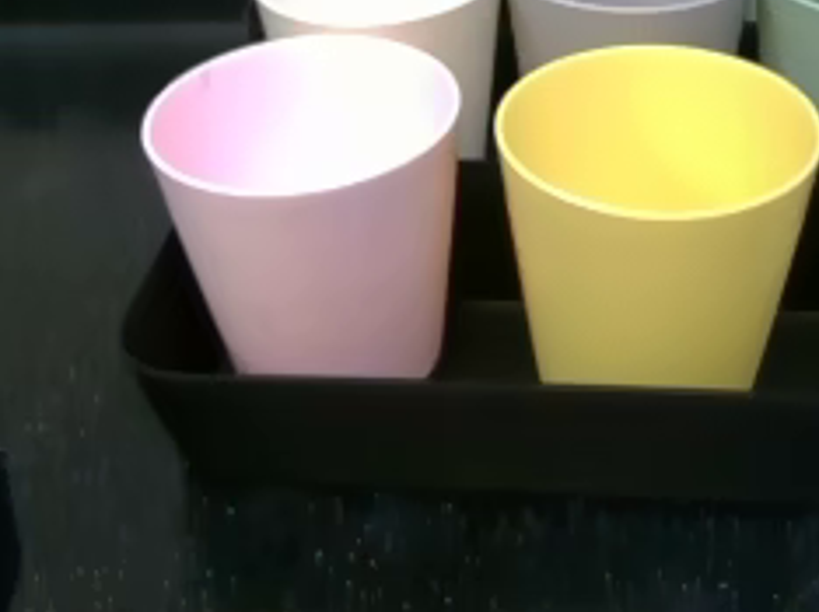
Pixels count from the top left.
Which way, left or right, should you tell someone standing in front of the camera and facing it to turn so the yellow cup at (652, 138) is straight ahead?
left

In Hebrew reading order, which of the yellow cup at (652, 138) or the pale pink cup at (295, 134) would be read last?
the pale pink cup

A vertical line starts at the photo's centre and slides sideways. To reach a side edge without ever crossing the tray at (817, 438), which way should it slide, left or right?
left

